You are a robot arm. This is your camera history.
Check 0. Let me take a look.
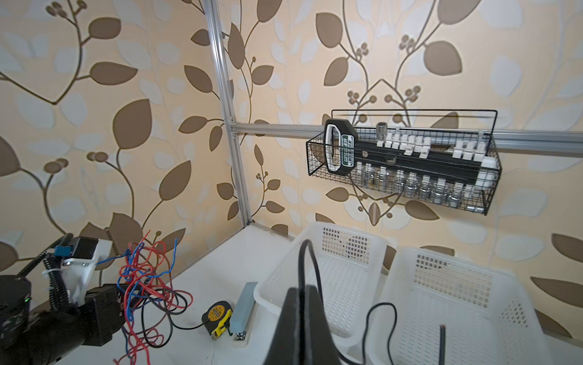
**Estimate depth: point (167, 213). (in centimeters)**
76.9 cm

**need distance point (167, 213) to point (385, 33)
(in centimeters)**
83.2 cm

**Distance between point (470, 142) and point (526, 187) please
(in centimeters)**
24.1 cm

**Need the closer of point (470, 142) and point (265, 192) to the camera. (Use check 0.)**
point (470, 142)

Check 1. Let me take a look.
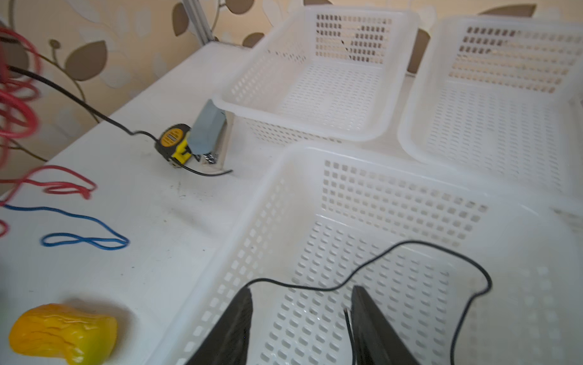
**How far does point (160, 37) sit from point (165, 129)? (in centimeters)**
34.4 cm

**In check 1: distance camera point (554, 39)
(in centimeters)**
31.5 cm

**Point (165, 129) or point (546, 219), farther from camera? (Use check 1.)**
point (165, 129)

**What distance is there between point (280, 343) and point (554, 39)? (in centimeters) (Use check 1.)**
57.5 cm

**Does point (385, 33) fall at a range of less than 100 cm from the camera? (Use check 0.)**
yes

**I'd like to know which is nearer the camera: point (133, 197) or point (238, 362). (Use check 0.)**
point (238, 362)

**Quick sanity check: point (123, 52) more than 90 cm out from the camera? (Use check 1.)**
no

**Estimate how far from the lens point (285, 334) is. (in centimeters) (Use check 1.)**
23.9 cm

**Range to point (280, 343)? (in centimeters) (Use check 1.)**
23.5 cm

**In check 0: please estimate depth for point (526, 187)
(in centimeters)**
43.3 cm

